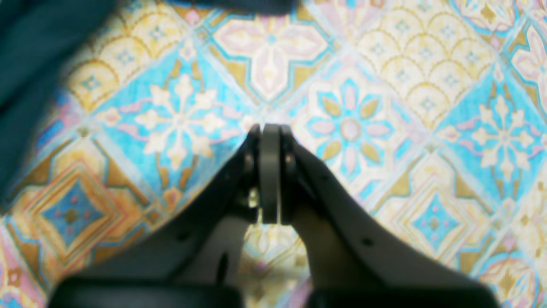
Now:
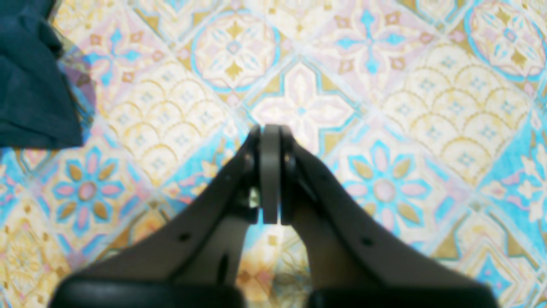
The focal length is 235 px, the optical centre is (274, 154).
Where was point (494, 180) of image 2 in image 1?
[450, 125]
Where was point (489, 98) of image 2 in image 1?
[455, 46]
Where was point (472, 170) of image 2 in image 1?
[431, 115]
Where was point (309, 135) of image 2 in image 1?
[278, 66]
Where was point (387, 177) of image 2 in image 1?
[354, 116]
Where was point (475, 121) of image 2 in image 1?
[441, 68]
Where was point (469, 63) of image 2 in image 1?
[442, 11]
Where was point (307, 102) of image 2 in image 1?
[279, 29]
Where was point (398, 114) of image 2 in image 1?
[372, 53]
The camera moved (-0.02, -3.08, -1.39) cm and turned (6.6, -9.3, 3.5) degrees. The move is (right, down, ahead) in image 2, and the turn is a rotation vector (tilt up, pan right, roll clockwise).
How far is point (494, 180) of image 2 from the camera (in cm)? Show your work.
Same point in image 1: (450, 125)
Lens distortion: small
Corrected for the turn = (450, 125) rotated by (-6.6, 9.3, -3.5) degrees = (514, 136)
Parallax in y = 136 - 180 = -44 px
Pixels from centre = 136 - 154 = -18 px
Depth = (focal length * move down - pixels from centre * move ahead) / parallax = (235 * (-3.08) - (-18) * (-1.39)) / (-44) = (-723.8 - 25.02) / (-44) = -748.82 / (-44) = 17.0 cm
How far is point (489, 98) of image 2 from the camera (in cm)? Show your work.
Same point in image 1: (455, 46)
Lens distortion: small
Corrected for the turn = (455, 46) rotated by (-6.6, 9.3, -3.5) degrees = (505, 51)
Parallax in y = 51 - 98 = -47 px
Pixels from centre = 51 - 154 = -103 px
Depth = (focal length * move down - pixels from centre * move ahead) / parallax = (235 * (-3.08) - (-103) * (-1.39)) / (-47) = (-723.8 - 143.17) / (-47) = -866.97 / (-47) = 18.4 cm
